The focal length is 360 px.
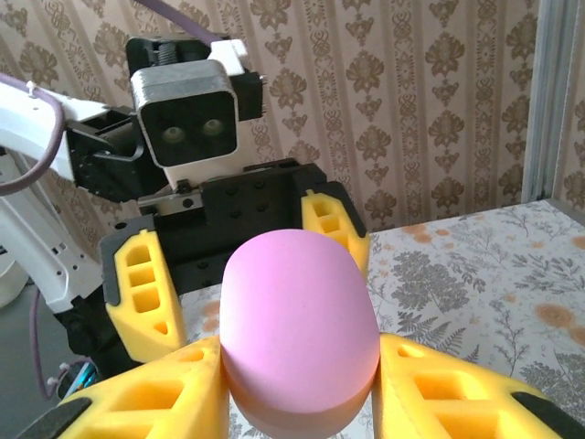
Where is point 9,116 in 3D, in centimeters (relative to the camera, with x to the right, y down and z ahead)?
(-23.7, -8.5, 29.2)

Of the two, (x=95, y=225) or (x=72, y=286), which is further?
(x=95, y=225)

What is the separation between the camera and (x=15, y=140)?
0.987 ft

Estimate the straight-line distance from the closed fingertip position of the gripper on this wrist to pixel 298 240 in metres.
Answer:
0.033

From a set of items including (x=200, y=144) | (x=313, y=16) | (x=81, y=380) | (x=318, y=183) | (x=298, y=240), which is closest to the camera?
(x=298, y=240)

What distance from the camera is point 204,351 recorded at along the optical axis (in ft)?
0.270

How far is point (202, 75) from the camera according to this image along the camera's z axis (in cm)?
15.3

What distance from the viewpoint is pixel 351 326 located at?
8.8cm

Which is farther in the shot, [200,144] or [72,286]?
[72,286]

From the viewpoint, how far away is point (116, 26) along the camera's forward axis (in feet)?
1.984

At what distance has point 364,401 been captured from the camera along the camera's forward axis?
8.4 cm

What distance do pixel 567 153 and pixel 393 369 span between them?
775 mm

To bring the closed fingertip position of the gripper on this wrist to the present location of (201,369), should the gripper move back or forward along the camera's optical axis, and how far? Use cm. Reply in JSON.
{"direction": "back", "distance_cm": 2.0}

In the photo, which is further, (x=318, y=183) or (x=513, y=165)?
(x=513, y=165)

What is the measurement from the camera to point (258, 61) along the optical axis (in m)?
0.633

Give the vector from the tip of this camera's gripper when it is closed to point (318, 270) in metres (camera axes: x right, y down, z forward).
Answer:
(0.005, -0.021, 0.007)

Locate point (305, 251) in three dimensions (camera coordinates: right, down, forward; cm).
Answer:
(0.3, 1.0, 10.5)

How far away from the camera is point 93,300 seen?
44.1 centimetres

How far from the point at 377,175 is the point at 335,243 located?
25.60 inches

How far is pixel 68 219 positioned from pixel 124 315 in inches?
29.60

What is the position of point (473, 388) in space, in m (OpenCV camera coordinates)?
(0.034, 0.032, 0.067)

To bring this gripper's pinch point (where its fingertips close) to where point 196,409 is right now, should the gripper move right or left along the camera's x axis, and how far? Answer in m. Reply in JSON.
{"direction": "left", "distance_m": 0.018}

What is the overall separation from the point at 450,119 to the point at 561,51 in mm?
199

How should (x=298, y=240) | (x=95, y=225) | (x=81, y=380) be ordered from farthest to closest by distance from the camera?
1. (x=95, y=225)
2. (x=81, y=380)
3. (x=298, y=240)

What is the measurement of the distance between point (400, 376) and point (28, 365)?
72.0cm

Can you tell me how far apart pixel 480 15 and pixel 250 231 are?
24.73 inches

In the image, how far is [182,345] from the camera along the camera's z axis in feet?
0.480
